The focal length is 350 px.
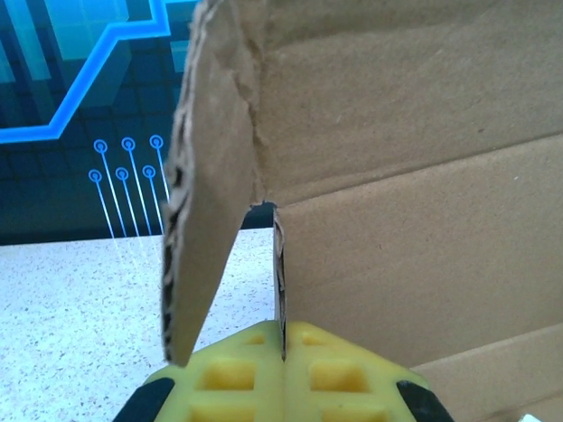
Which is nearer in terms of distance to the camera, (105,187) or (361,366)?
(361,366)

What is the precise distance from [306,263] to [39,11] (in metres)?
0.46

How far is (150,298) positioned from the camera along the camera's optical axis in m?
0.36

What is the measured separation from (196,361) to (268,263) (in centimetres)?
33.7

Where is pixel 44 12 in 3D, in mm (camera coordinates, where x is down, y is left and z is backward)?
(-223, 265, -390)

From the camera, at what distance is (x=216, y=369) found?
70 mm

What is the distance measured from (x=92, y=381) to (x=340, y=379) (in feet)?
0.91

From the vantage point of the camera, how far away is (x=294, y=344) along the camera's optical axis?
0.08 meters

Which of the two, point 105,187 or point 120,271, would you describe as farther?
point 105,187

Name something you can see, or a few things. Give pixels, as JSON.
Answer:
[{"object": "box", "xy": [398, 222]}]

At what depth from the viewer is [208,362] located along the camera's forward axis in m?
0.07

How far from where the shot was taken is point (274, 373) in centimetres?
6.5

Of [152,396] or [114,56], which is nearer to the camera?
[152,396]

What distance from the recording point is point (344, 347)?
7.5 centimetres

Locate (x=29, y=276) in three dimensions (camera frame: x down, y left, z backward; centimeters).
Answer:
(7.8, 30.0, -41.3)

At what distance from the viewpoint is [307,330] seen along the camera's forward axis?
0.275 feet

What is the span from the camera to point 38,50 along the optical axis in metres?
0.41
